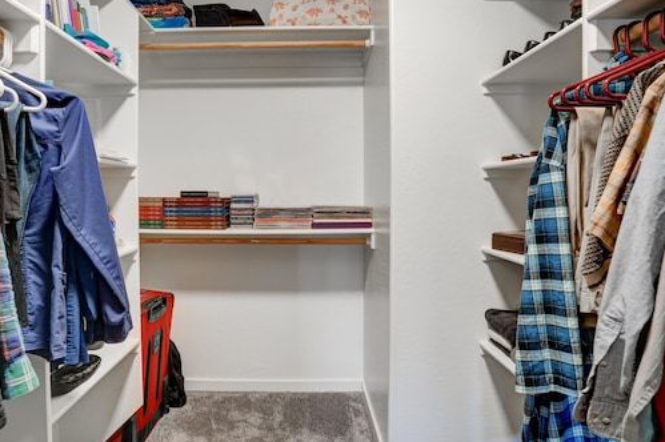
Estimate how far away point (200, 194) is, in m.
2.176
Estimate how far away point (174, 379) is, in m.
2.223
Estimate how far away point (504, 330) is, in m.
1.534
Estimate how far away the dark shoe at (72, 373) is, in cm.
137.9
